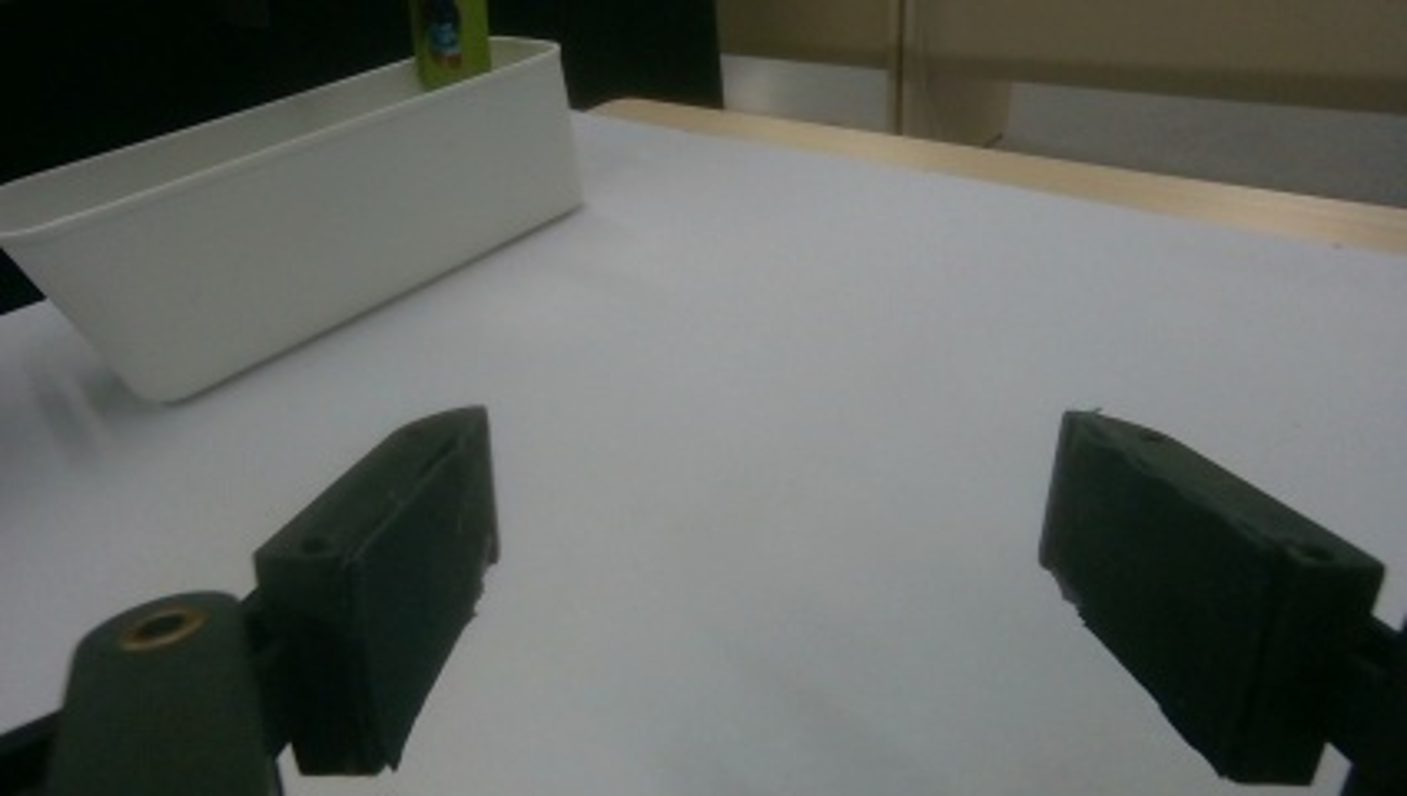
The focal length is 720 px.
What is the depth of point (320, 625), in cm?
6.4
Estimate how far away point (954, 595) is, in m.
0.207
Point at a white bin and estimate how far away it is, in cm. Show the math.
Position in the image: (300, 217)
Endpoints: (53, 303), (573, 142)
Apparent size = sqrt((573 - 53)^2 + (303 - 142)^2) = 544 px
Actual size ≈ 25.8 cm
Distance = focal length * actual size / apparent size = 720 * 25.8 / 544 = 34.1 cm
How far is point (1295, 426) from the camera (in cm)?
23.7
